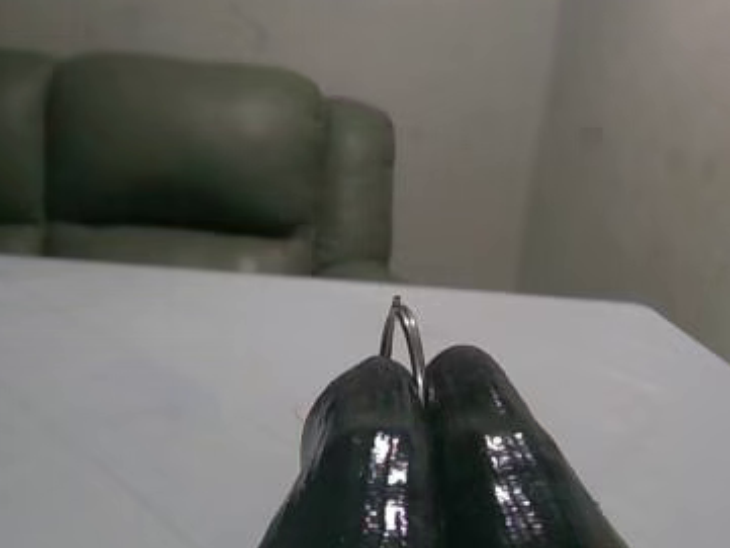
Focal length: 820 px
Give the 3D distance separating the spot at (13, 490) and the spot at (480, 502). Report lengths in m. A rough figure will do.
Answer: 0.38 meters.
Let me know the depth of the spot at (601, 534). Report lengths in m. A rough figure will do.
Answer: 0.07 meters.
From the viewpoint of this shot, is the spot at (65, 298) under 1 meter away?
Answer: Yep.
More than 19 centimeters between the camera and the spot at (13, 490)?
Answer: Yep.
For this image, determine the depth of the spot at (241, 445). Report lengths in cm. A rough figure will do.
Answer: 47 centimeters.
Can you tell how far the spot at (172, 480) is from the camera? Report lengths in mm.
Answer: 422 millimeters.
